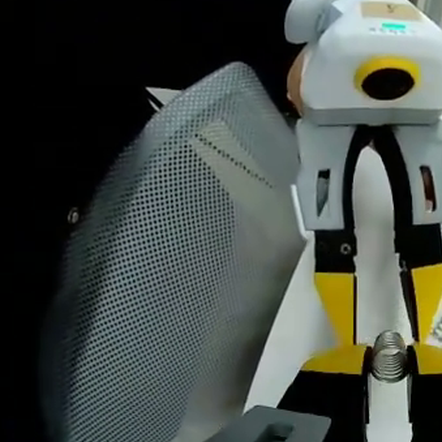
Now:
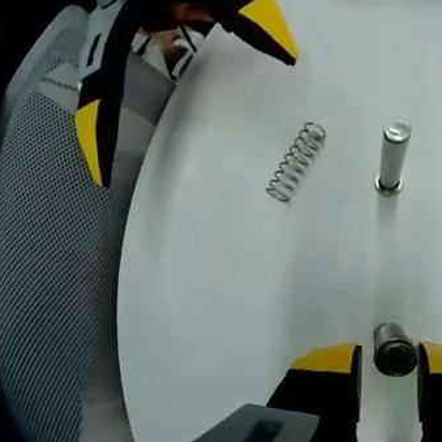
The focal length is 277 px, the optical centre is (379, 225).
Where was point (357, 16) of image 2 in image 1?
out of view
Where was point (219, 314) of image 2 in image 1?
[380, 408]
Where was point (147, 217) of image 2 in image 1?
[313, 319]
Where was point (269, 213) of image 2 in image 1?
hidden
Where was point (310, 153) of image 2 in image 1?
out of view
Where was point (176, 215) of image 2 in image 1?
hidden
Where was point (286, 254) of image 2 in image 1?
hidden
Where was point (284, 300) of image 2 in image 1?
hidden
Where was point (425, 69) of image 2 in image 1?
out of view
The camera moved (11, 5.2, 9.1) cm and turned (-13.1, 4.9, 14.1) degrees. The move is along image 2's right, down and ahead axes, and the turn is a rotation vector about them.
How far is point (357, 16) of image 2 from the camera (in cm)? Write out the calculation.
Match in image 1: out of view, so can't triangulate
Depth by eye ≈ 21.7 cm
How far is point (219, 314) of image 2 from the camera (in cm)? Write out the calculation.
Match in image 1: (380, 408)
Lens distortion: too large to triangulate
Depth by eye ≈ 13.8 cm
